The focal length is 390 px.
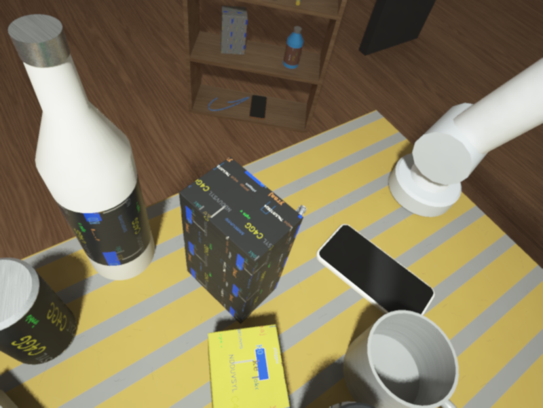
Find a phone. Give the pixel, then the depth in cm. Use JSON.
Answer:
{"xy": [374, 273], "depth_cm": 50.6}

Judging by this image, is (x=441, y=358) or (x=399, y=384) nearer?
(x=441, y=358)

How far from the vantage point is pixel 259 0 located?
4.372 ft

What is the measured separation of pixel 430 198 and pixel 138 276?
41.1 cm

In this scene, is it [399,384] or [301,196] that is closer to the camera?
[399,384]

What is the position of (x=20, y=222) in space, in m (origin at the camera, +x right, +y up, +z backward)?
(-0.893, -0.066, -1.374)

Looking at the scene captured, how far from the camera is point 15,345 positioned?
339mm

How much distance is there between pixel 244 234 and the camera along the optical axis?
32.6 cm

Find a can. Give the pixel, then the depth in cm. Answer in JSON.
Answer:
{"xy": [31, 315], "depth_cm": 32.6}

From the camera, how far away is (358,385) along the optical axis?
1.319 feet

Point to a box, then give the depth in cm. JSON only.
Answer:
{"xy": [236, 236], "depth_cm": 32.4}

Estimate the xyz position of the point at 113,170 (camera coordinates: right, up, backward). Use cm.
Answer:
(-13.0, 2.8, -31.9)

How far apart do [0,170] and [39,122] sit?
27.4cm

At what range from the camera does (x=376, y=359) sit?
448 mm

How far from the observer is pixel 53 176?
0.306 metres

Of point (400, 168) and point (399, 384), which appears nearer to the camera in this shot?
point (399, 384)

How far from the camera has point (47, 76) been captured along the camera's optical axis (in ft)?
0.818

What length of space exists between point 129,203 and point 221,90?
161.9 centimetres

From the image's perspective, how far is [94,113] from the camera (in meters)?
0.297

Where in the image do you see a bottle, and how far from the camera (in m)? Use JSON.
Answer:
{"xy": [84, 156], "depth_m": 0.298}

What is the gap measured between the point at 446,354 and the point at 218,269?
0.248 metres
